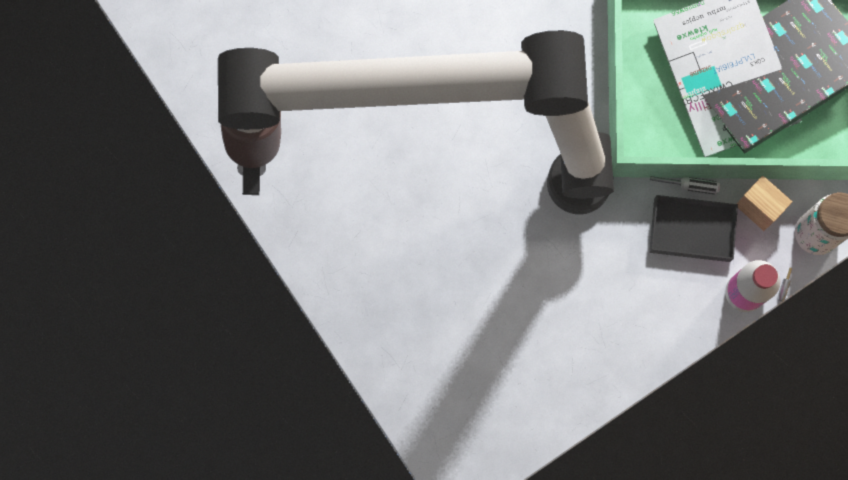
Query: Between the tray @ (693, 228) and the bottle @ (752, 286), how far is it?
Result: approximately 0.15 m
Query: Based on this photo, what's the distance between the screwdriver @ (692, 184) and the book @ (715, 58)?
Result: approximately 0.18 m
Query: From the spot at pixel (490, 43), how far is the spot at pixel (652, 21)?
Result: approximately 0.23 m
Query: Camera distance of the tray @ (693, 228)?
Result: approximately 2.03 m
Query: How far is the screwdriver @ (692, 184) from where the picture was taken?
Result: approximately 2.03 m
